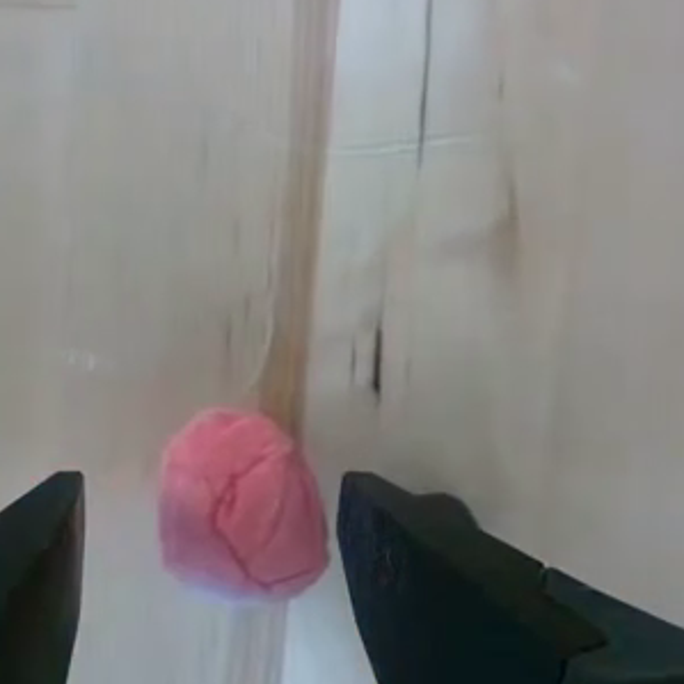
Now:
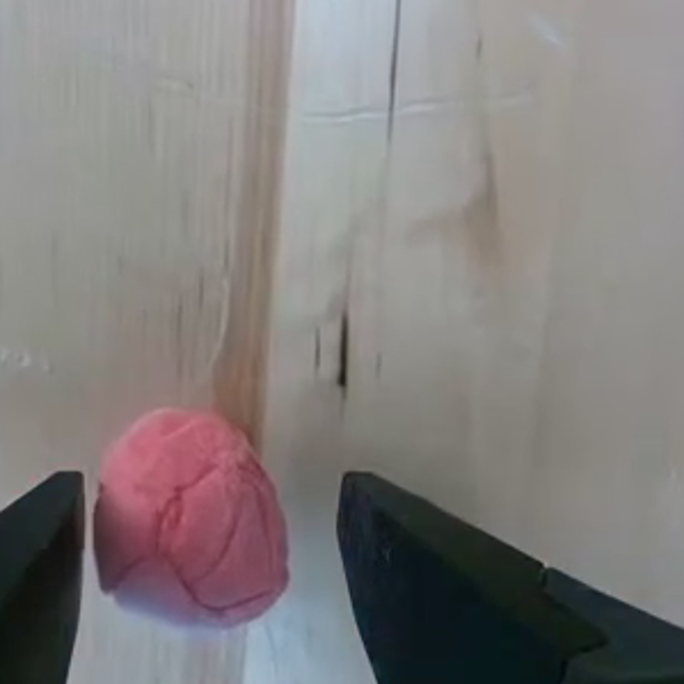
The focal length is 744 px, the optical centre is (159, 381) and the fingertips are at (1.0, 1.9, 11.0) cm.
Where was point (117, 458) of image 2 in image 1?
[177, 451]
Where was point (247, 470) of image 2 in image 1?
[292, 462]
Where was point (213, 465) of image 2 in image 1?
[262, 458]
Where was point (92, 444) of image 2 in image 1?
[150, 439]
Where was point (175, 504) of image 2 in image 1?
[230, 491]
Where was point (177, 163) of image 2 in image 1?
[228, 193]
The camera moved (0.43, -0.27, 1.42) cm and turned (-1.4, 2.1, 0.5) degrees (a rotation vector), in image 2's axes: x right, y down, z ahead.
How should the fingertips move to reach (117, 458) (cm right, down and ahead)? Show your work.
Same point in image 1: (177, 451)
Lens distortion: small
Without the rotation = (177, 451) rotated by (1.4, -2.1, -0.5) degrees = (150, 433)
Shift in x = 150 - 117 = 33 px
Pixels from centre = 150 - 159 = -9 px
Depth = (focal length * move right - pixels from centre * move ahead) / shift = (744 * 0.43 - (-9) * 1.42) / 33 = (319.92 - (-12.78)) / 33 = 332.7 / 33 = 10.1 cm
Right of the camera = (x - centre x) * depth / focal length = (117 - 159) * 10.1 / 744 = -0.6 cm
Down from the camera = (y - centre y) * depth / focal length = (458 - 381) * 10.1 / 744 = 1.0 cm
Offset = (right, down, depth) - fingertips = (-0.6, 1.0, 10.1) - (1.0, 1.9, 11.0) = (-1.6, -0.9, -0.9) cm
If I closed now, would that point be between the fingertips? maybe
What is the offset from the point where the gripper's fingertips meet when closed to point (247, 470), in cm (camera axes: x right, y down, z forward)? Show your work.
Same point in image 1: (292, 462)
Lens distortion: small
Without the rotation = (292, 462) rotated by (1.4, -2.1, -0.5) degrees = (264, 442)
Shift in y = 442 - 470 = -28 px
Pixels from centre = 442 - 381 = 61 px
Depth = (focal length * move down - pixels from centre * move ahead) / shift = (744 * (-0.27) - 61 * 1.42) / (-28) = (-200.88 - 86.62) / (-28) = -287.5 / (-28) = 10.3 cm
Right of the camera = (x - centre x) * depth / focal length = (247 - 159) * 10.3 / 744 = 1.2 cm
Down from the camera = (y - centre y) * depth / focal length = (470 - 381) * 10.3 / 744 = 1.2 cm
Offset = (right, down, depth) - fingertips = (1.2, 1.2, 10.3) - (1.0, 1.9, 11.0) = (0.2, -0.7, -0.7) cm
If I closed now, would that point be between the fingertips? yes
